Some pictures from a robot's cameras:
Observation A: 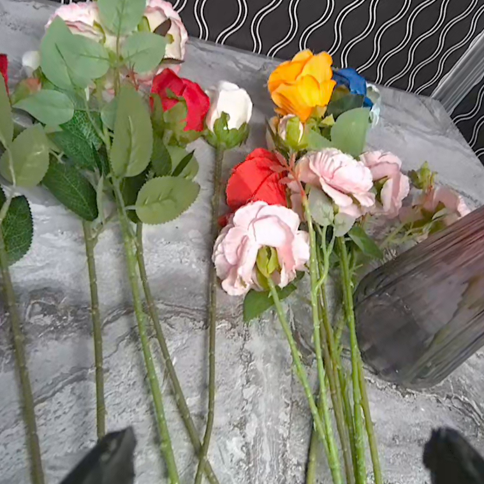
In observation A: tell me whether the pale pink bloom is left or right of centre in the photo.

right

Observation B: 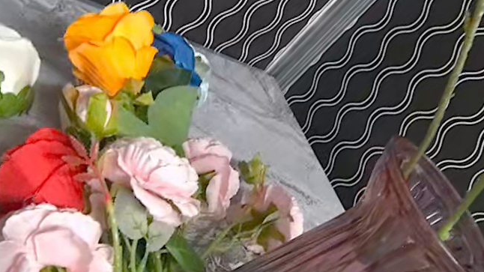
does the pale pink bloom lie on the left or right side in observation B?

left

